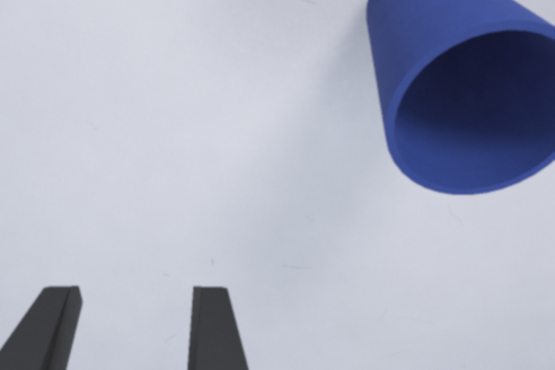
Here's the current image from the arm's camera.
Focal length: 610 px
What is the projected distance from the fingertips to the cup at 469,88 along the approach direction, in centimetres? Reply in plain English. Depth-wise, along the approach, the cup at 469,88 lies in front of the fingers by 11.5 centimetres.
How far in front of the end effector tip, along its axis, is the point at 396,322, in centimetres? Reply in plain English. Depth-wise, along the approach, the point at 396,322 lies in front of the fingers by 14.8 centimetres.
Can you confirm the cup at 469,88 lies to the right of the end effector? yes
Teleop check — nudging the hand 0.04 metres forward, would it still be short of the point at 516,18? yes
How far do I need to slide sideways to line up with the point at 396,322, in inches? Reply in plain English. Seen from the wrist camera, the point at 396,322 is offset from the fingertips by 5.1 inches right.
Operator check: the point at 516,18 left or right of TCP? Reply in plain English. Aligning the TCP with the point at 516,18 requires a shift to the right.
